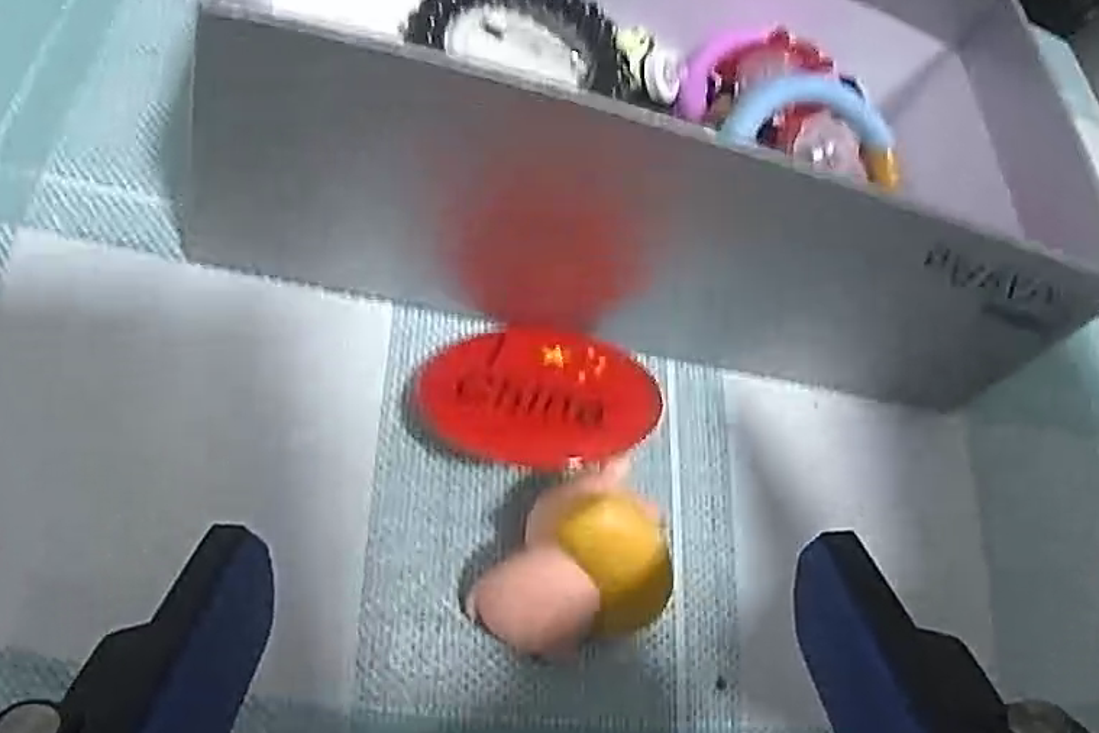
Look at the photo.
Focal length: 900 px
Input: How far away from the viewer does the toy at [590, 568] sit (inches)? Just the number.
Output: 5.2
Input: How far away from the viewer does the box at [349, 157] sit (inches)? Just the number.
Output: 5.2
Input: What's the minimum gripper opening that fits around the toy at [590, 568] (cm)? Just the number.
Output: 2.4
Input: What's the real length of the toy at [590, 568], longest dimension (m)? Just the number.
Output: 0.034
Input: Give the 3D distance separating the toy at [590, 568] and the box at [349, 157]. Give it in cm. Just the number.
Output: 7.2
